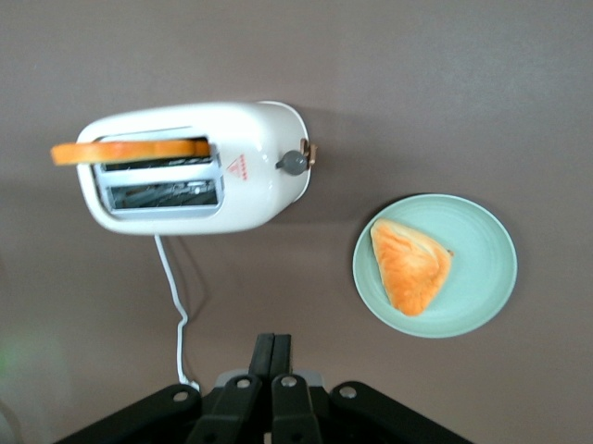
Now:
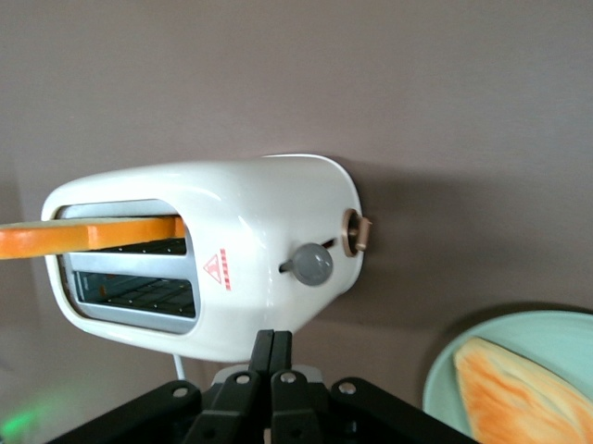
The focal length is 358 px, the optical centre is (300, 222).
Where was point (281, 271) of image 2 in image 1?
[276, 167]
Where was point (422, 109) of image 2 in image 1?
[347, 71]
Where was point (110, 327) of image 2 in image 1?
[146, 223]
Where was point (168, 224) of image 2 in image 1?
[192, 145]
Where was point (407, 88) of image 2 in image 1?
[337, 55]
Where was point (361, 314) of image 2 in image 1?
[309, 214]
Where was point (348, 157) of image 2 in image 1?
[298, 104]
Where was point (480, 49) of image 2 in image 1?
[382, 32]
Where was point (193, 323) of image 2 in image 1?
[216, 208]
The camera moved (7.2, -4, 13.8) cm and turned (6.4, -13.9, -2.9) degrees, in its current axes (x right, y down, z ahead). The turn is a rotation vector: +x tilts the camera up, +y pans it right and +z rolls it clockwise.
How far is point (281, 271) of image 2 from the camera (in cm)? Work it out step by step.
Same point in image 1: (276, 167)
Lens distortion: small
Without the rotation = (276, 167) rotated by (-6.4, 13.9, 2.9) degrees = (365, 208)
Parallax in x = 365 - 281 = 84 px
Pixels from centre = 365 - 300 = 65 px
Depth = (focal length * move right - pixels from centre * move ahead) / parallax = (358 * 7.2 - 65 * 13.8) / 84 = (2577.6 - 897) / 84 = 1680.6 / 84 = 20.0 cm
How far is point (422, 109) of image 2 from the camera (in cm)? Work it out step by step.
Same point in image 1: (347, 71)
Lens distortion: small
Without the rotation = (347, 71) rotated by (-6.4, 13.9, 2.9) degrees = (443, 113)
Parallax in x = 443 - 422 = 21 px
Pixels from centre = 443 - 300 = 143 px
Depth = (focal length * move right - pixels from centre * move ahead) / parallax = (358 * 7.2 - 143 * 13.8) / 21 = (2577.6 - 1973.4) / 21 = 604.2 / 21 = 28.8 cm
